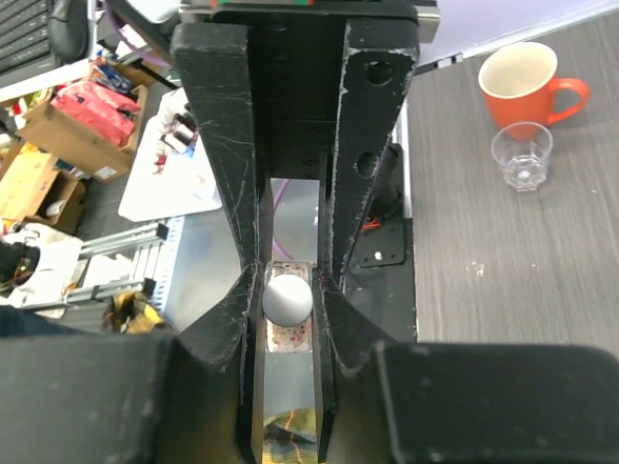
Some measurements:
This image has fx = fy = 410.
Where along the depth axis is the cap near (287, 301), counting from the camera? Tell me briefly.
The depth is 12.0 centimetres.
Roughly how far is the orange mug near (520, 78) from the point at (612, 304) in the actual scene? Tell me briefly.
About 28.2 centimetres apart.
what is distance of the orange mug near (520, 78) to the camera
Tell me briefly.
Close to 50.9 centimetres.
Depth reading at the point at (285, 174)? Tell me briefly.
The camera is 19.7 centimetres from the point at (285, 174).
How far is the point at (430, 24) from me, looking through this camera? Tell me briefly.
The point at (430, 24) sits about 12.3 centimetres away.
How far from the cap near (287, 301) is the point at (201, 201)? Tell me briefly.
Estimated: 67.6 centimetres.
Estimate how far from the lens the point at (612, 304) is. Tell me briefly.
I'd say 43.5 centimetres.
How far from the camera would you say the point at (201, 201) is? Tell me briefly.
Somewhere near 76.3 centimetres.
